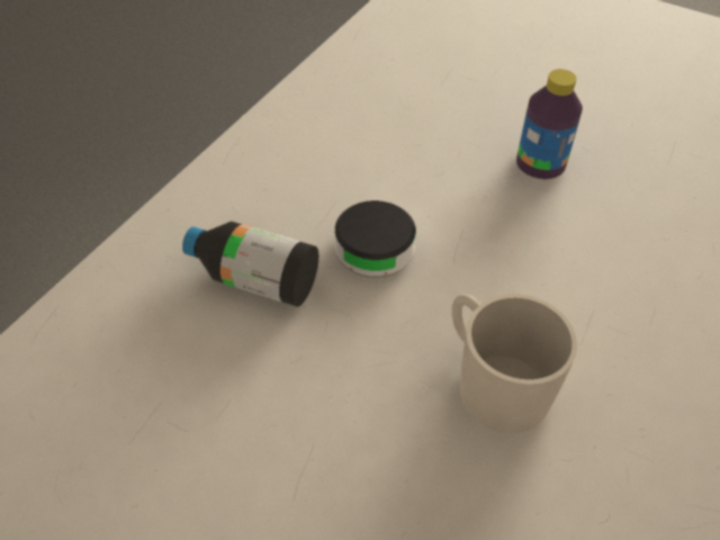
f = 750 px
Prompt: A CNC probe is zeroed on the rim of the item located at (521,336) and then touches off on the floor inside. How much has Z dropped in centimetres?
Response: 8.4 centimeters.

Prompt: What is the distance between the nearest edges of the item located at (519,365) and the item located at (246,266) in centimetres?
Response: 14.6 centimeters.

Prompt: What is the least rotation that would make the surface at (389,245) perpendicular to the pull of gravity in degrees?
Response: 1°.

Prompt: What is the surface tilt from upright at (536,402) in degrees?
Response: 3°.

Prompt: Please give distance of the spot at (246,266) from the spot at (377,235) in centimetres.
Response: 13.9 centimeters.

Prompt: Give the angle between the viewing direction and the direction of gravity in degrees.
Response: 41°.

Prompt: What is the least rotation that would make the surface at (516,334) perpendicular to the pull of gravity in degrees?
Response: 87°.

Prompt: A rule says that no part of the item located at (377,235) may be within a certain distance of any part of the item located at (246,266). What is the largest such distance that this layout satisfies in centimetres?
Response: 2.5 centimeters.

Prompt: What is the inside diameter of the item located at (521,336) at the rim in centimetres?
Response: 8.3 centimeters.

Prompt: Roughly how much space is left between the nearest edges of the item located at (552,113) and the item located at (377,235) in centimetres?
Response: 17.3 centimeters.

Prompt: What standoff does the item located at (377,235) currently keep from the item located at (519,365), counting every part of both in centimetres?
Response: 9.1 centimeters.

